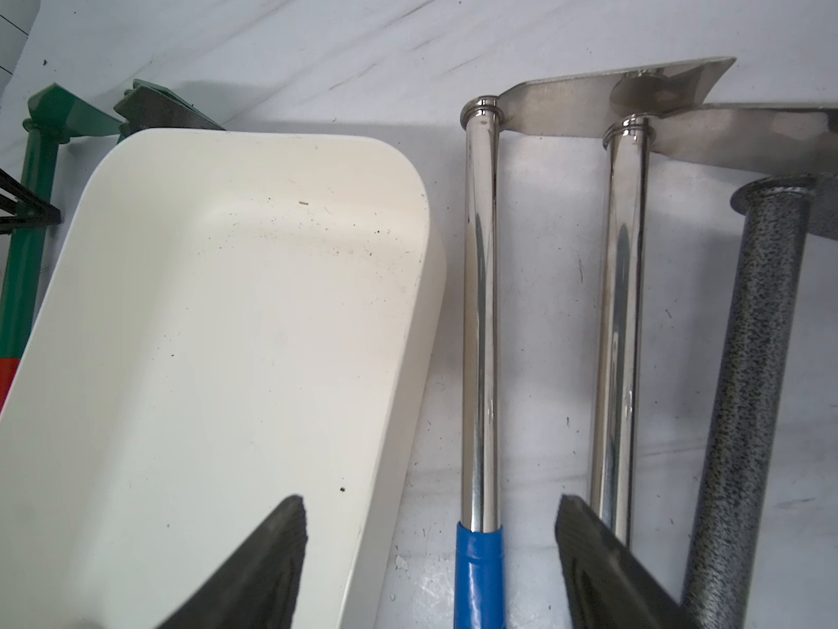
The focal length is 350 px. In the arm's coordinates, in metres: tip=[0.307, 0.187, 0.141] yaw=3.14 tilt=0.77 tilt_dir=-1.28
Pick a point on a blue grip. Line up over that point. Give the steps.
Blue grip: pixel (481, 580)
Spot straight below the gripper: (486, 465)
Error right in the image ≈ -0.005 m
Error up in the image ≈ -0.052 m
Image right, in the arm's axes = (cos(yaw), sin(yaw)) = (cos(3.14), sin(3.14)) = (-1.000, 0.002)
Image up, in the arm's axes = (-sin(yaw), cos(yaw)) = (-0.002, -1.000)
Move = error right × image right + error up × image up = -0.005 × (-1.000, 0.002) + (-0.052) × (-0.002, -1.000) = (0.005, 0.052) m
New position = tip + move = (0.307, 0.187) + (0.005, 0.052) = (0.312, 0.239) m
Distance to move = √(0.005² + 0.052²) = 0.052 m
Lined up to begin with (within 0.02 m)? 0.052 ≥ 0.02, so no
